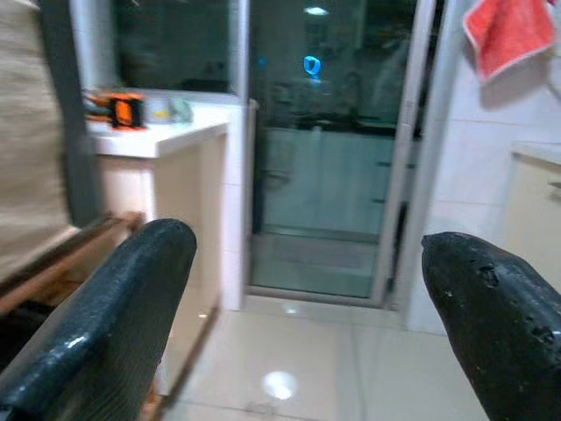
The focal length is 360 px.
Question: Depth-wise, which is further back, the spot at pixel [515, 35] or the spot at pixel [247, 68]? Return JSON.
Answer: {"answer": "spot at pixel [247, 68]"}

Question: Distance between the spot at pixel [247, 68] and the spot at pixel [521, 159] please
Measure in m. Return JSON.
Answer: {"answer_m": 0.907}

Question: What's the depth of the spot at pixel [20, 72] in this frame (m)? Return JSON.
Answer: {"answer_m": 0.475}

